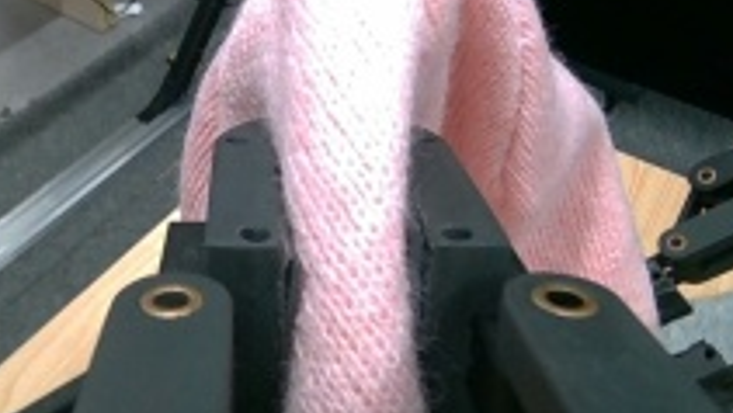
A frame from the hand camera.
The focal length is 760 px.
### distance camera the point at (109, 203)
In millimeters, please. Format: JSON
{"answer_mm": 1329}

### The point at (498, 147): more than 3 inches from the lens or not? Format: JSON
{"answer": true}

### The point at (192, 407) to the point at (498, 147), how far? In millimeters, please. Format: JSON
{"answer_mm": 88}

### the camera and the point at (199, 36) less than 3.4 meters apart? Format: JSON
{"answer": true}

